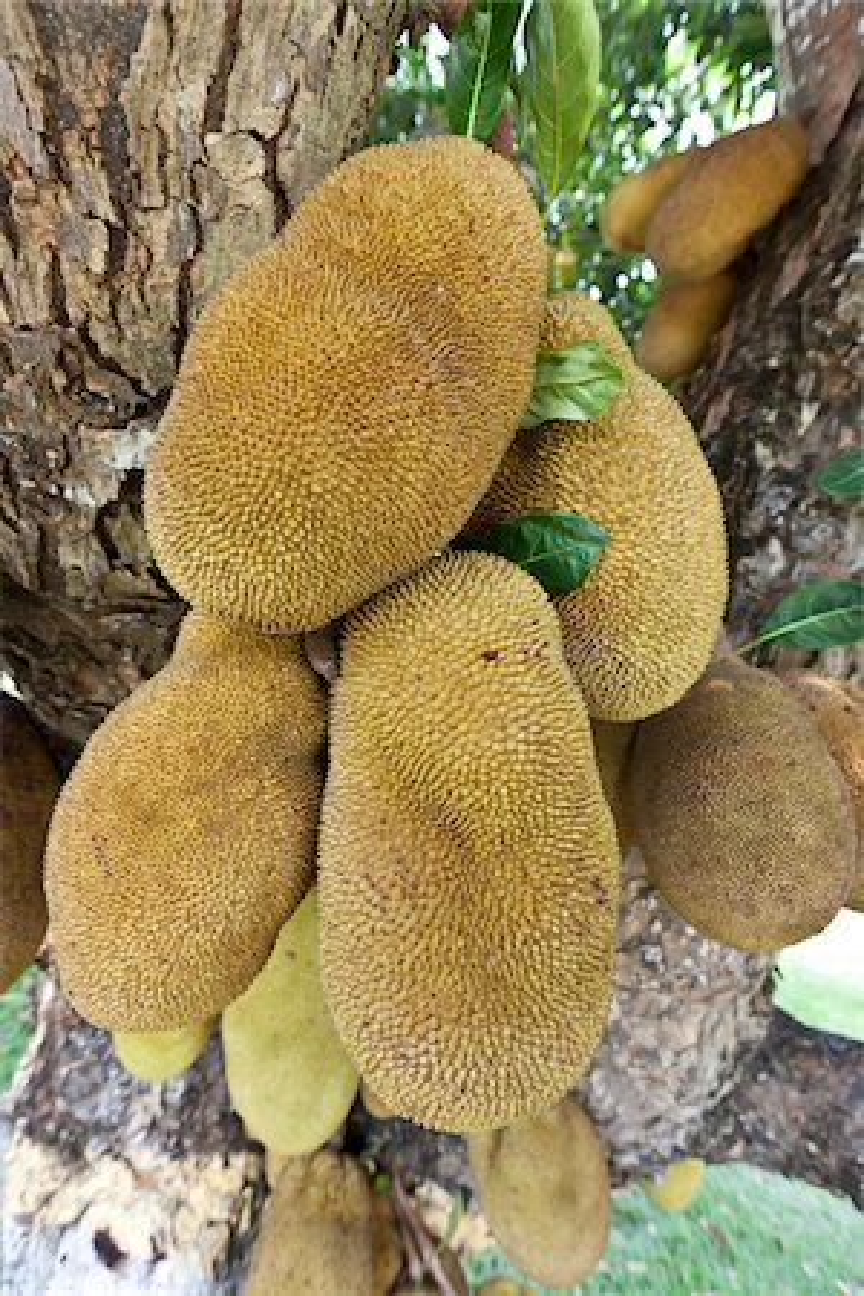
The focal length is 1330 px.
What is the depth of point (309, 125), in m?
0.926
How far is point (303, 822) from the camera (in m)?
0.935
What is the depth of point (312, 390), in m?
0.822
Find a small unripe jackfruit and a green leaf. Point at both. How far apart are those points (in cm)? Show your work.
Small unripe jackfruit: at (465, 853), depth ~ 85.5 cm
Green leaf: at (545, 548), depth ~ 91.6 cm
Offset across the image ~ 20.8 cm
Depth offset = 91.6 - 85.5 = 6.1 cm
Distance = sqrt(offset across the image**2 + depth offset**2) = sqrt(20.8**2 + 6.1**2) = 21.7 cm
